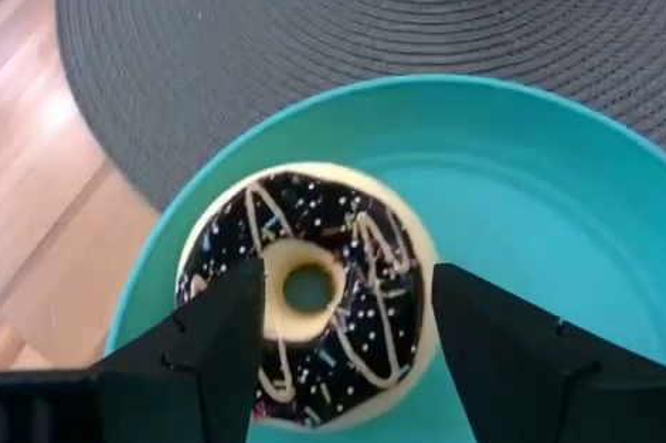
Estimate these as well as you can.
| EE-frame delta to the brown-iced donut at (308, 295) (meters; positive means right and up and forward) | [-0.012, -0.021, 0.029] |
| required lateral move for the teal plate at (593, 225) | right |
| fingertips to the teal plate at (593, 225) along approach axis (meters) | 0.047 |
